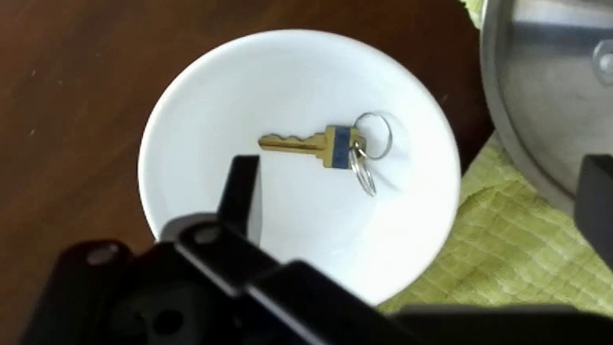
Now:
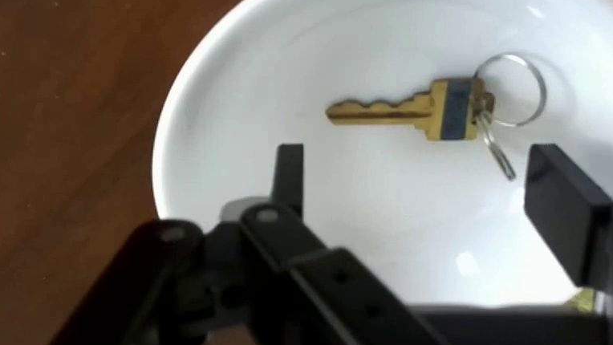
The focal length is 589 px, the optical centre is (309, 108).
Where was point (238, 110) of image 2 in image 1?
[197, 128]
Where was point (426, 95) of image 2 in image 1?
[322, 134]
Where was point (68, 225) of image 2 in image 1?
[79, 206]
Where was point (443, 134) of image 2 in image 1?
[333, 163]
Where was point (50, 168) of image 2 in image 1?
[75, 163]
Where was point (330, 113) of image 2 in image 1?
[260, 142]
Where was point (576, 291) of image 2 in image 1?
[411, 278]
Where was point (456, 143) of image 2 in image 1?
[341, 170]
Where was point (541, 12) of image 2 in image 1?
[379, 84]
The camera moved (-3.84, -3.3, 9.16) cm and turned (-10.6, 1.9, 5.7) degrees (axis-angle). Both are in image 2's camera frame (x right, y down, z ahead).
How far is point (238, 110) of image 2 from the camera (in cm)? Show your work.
Match in image 1: (197, 128)
Lens distortion: small
Without the rotation = (197, 128) rotated by (10.6, -1.9, -5.7) degrees = (173, 31)
Parallax in y = 31 - 110 = -79 px
Pixels from centre = 31 - 108 = -77 px
Depth = (focal length * move down - pixels from centre * move ahead) / parallax = (589 * (-3.3) - (-77) * 9.16) / (-79) = (-1943.7 - (-705.32)) / (-79) = -1238.38 / (-79) = 15.7 cm
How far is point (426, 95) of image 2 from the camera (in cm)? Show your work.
Match in image 1: (322, 134)
Lens distortion: small
Without the rotation = (322, 134) rotated by (10.6, -1.9, -5.7) degrees = (300, 24)
Parallax in x = 300 - 426 = -126 px
Pixels from centre = 300 - 309 = -9 px
Depth = (focal length * move right - pixels from centre * move ahead) / parallax = (589 * (-3.84) - (-9) * 9.16) / (-126) = (-2261.76 - (-82.44)) / (-126) = -2179.32 / (-126) = 17.3 cm
